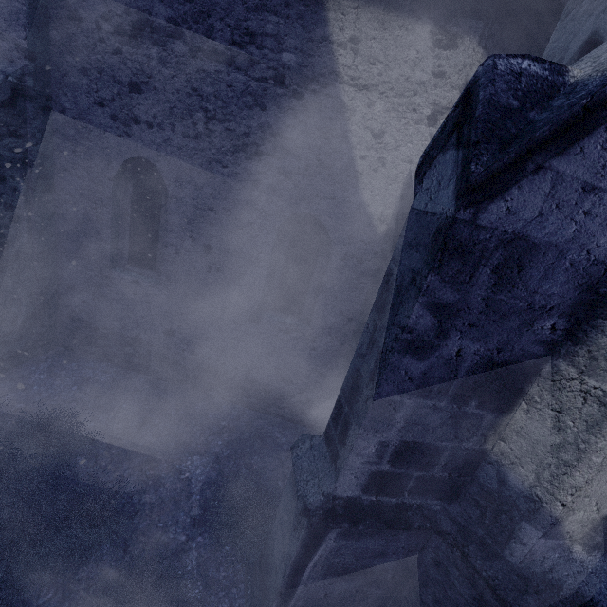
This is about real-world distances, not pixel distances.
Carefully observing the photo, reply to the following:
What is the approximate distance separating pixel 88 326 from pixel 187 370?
2.20 metres

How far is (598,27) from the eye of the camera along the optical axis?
2.61 metres

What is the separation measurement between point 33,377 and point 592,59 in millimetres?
8169

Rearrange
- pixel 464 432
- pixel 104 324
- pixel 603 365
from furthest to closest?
pixel 104 324
pixel 464 432
pixel 603 365

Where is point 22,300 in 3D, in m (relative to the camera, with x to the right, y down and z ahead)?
(-5.04, -0.06, 5.44)

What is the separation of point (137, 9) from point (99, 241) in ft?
11.6

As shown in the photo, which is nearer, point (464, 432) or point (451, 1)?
point (464, 432)

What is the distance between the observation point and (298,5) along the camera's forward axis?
13.1 feet

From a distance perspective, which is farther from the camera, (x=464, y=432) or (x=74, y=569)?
(x=74, y=569)

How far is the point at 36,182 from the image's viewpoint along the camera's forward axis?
4996 mm

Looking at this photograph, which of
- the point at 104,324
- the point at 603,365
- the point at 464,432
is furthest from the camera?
the point at 104,324

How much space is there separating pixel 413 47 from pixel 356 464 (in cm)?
500

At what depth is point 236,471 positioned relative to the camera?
5027 mm

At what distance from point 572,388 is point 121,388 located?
674cm

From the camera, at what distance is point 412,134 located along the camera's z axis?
4.32m

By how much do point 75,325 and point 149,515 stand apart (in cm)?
417

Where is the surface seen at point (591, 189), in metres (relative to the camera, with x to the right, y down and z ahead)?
(1.50, -0.60, 1.58)

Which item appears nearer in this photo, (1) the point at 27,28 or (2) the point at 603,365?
(2) the point at 603,365

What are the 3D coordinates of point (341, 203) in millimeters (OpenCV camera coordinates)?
(603, -1571, 4766)

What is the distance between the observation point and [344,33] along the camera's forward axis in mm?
4039

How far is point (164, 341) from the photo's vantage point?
6.10 m

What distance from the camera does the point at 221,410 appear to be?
615 centimetres

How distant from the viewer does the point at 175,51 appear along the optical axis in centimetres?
437
